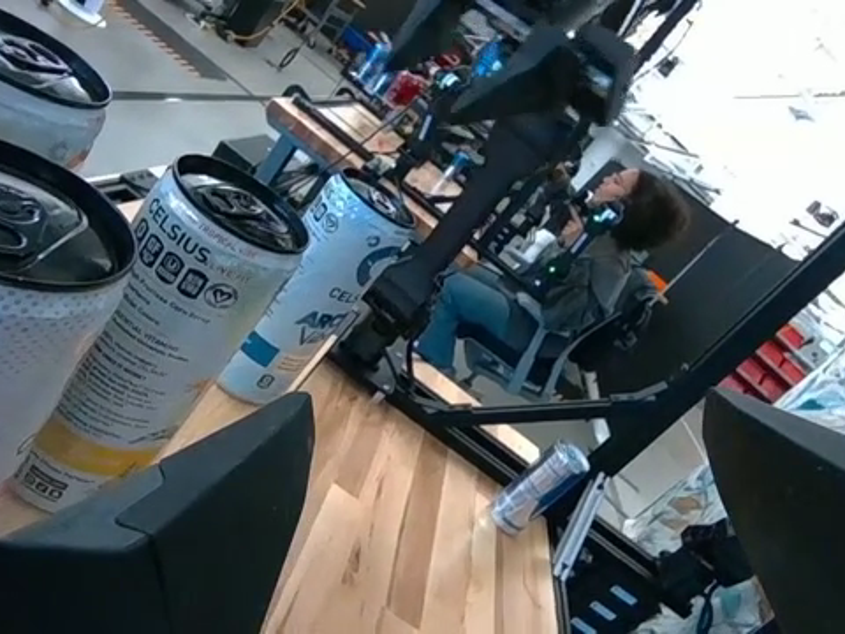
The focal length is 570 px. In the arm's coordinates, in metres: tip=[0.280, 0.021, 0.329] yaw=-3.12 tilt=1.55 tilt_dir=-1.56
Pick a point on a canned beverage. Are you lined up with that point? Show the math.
Canned beverage: pixel (11, 238)
Where the gripper would land if lowered straight down: below the picture
Gap right in the picture ~ -0.101 m
Gap up in the picture ~ 0.021 m
Picture right, in the arm's axes = (cos(yaw), sin(yaw)) = (cos(-3.12), sin(-3.12)) = (-1.000, -0.022)
Picture up, in the arm's axes = (-sin(yaw), cos(yaw)) = (0.022, -1.000)
Move = gap right * picture right + gap up * picture up = -0.101 * (-1.000, -0.022) + 0.021 * (0.022, -1.000) = (0.101, -0.019) m
Target = tip + move = (0.280, 0.021) + (0.101, -0.019) = (0.381, 0.002) m
Distance to move = sqrt(0.101**2 + (-0.019)**2) = 0.103 m
Lined up (within 0.02 m)? 0.103 >= 0.02, so no
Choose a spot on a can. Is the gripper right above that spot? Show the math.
Can: pixel (222, 235)
Where the gripper would land if lowered straight down: below the picture
Gap right in the picture ~ -0.078 m
Gap up in the picture ~ 0.087 m
Picture right, in the arm's axes = (cos(yaw), sin(yaw)) = (cos(-3.12), sin(-3.12)) = (-1.000, -0.022)
Picture up, in the arm's axes = (-sin(yaw), cos(yaw)) = (0.022, -1.000)
Move = gap right * picture right + gap up * picture up = -0.078 * (-1.000, -0.022) + 0.087 * (0.022, -1.000) = (0.080, -0.085) m
Target = tip + move = (0.280, 0.021) + (0.080, -0.085) = (0.360, -0.064) m
Distance to move = sqrt(0.080**2 + (-0.085)**2) = 0.117 m
Lined up (within 0.02 m)? 0.117 >= 0.02, so no
